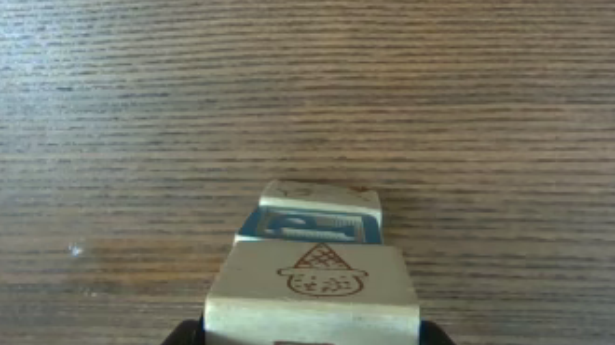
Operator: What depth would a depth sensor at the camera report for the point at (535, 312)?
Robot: 17.9 cm
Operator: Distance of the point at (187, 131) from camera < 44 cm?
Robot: Yes
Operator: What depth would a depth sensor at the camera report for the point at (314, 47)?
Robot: 17.1 cm
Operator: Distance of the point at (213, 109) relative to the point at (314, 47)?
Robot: 3.4 cm
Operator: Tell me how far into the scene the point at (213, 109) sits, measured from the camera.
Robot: 17.6 cm
